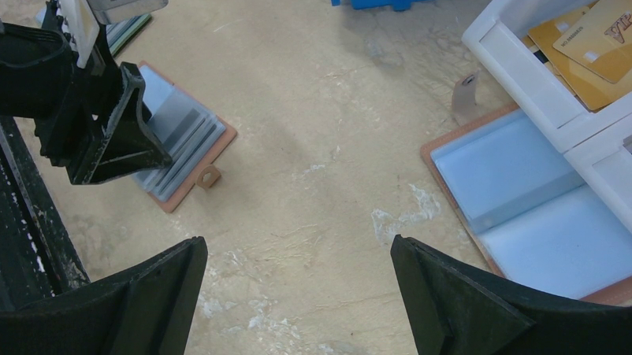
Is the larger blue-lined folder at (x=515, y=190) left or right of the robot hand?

Right.

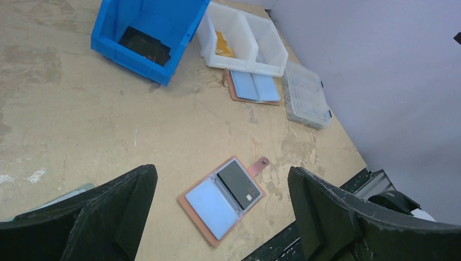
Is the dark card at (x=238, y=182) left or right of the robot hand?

Right.

